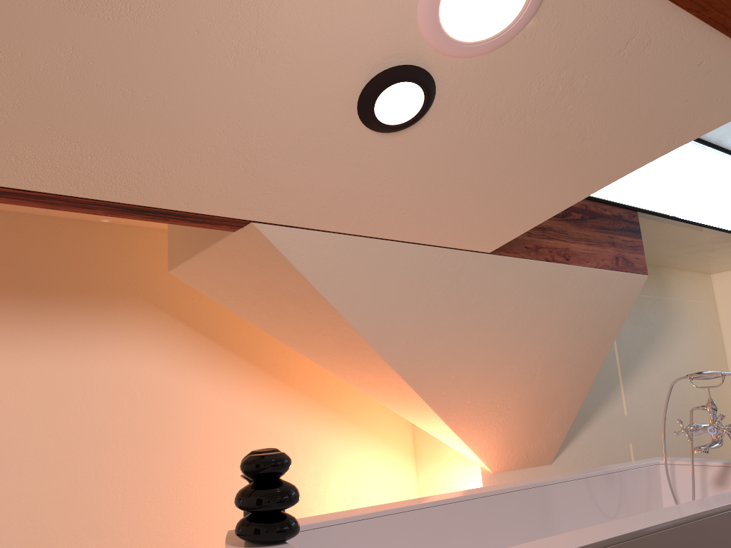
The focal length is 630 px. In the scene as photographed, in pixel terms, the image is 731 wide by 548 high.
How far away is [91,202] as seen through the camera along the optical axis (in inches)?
68.9

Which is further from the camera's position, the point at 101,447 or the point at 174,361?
the point at 174,361

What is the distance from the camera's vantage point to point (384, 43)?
5.51 feet

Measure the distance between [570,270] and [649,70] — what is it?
1.08 metres

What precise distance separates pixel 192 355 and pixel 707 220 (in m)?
3.22

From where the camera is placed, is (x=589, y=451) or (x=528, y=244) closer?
(x=528, y=244)

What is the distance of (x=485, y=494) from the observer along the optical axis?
6.92 ft

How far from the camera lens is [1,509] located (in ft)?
8.57

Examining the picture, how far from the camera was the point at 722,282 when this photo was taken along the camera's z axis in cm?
538

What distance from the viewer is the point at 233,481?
126 inches

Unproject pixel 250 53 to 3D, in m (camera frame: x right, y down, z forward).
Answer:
(-0.28, -0.61, 1.57)

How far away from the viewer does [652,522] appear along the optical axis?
1472 millimetres

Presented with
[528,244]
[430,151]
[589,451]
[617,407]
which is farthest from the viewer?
[617,407]

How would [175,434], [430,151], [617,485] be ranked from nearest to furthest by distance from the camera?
[430,151] < [617,485] < [175,434]

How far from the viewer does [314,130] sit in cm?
183

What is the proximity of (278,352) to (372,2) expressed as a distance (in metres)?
2.22

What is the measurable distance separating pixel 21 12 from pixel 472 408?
245cm

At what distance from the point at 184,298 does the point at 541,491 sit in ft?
6.41

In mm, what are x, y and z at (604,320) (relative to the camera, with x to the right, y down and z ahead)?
(1256, 113, 3326)

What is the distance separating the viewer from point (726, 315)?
5329 mm

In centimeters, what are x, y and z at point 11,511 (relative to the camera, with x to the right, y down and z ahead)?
(-147, 88, 263)

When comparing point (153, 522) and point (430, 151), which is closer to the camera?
point (430, 151)

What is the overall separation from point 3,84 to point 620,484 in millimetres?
2484
